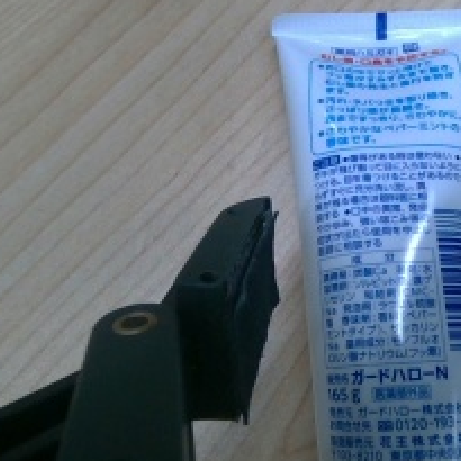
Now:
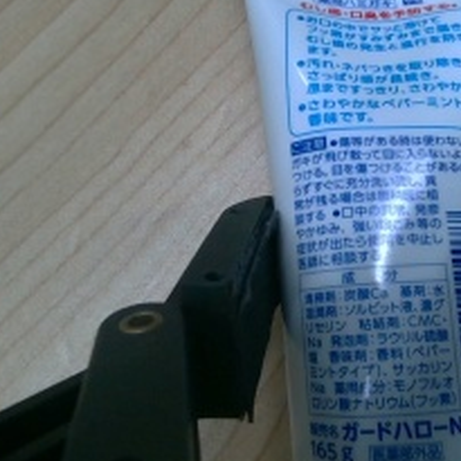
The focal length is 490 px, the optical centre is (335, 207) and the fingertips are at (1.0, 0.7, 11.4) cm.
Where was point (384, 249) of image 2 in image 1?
[384, 238]
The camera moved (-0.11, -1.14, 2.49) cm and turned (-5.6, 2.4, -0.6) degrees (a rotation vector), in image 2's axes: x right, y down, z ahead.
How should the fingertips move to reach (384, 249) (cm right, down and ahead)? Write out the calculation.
Same point in image 1: (384, 238)
Lens distortion: small
Corrected for the turn = (384, 238) rotated by (5.6, -2.4, 0.6) degrees = (363, 190)
Disparity in y = 190 - 249 = -59 px
Pixels from centre = 190 - 207 = -17 px
Depth = (focal length * move down - pixels from centre * move ahead) / disparity = (490 * (-1.14) - (-17) * 2.49) / (-59) = (-558.6 - (-42.33)) / (-59) = -516.27 / (-59) = 8.8 cm
Right of the camera = (x - centre x) * depth / focal length = (384 - 335) * 8.8 / 490 = 0.9 cm
Down from the camera = (y - centre y) * depth / focal length = (249 - 207) * 8.8 / 490 = 0.8 cm
From the fingertips = (right, down, depth) - fingertips = (0.9, 0.8, 8.8) - (1.0, 0.7, 11.4) = (-0.1, 0.1, -2.6) cm
Would the fingertips close on that exact spot? yes
